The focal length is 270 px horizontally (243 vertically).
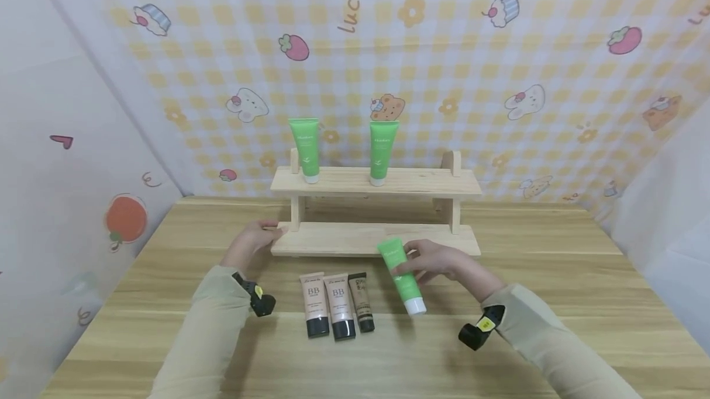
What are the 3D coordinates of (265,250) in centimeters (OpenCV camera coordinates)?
(-18.2, 11.6, 56.0)

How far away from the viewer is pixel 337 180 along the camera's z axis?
52.0 centimetres

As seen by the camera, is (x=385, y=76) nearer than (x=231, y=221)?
Yes

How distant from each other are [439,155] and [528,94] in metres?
0.20

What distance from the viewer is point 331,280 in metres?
0.50

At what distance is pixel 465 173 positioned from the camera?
534mm

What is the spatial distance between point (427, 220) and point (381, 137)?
25.5cm

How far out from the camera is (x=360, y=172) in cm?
54.0

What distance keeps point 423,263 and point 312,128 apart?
11.02 inches

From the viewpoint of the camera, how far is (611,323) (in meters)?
0.44

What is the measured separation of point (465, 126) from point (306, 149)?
31.9 cm

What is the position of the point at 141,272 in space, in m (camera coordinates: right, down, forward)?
(-0.399, 0.151, 0.513)

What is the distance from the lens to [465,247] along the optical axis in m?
0.50

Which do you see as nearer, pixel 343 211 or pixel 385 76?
pixel 385 76

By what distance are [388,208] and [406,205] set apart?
0.04 metres

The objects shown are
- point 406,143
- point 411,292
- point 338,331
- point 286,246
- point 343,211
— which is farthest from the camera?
point 343,211

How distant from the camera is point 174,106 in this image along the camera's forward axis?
50.0cm

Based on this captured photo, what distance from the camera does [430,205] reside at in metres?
0.65

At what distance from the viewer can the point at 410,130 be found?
547 millimetres

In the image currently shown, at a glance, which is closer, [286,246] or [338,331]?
[338,331]

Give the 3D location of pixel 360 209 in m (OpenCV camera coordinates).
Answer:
(0.013, 0.026, 0.634)

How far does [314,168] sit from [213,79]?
0.24m

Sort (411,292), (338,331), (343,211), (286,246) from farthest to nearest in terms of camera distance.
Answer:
(343,211) > (286,246) > (338,331) > (411,292)
